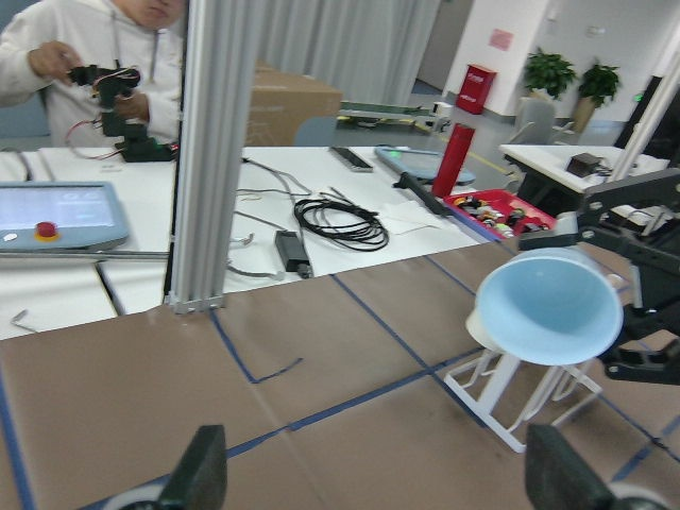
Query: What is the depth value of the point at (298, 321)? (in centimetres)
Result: 71.0 cm
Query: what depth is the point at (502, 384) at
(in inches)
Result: 24.1 in
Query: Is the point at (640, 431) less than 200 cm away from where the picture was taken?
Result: Yes
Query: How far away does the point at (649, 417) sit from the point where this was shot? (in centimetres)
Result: 74.1 cm
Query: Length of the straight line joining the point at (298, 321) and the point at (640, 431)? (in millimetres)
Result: 516 mm
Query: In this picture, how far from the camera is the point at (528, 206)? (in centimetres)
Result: 151.2 cm
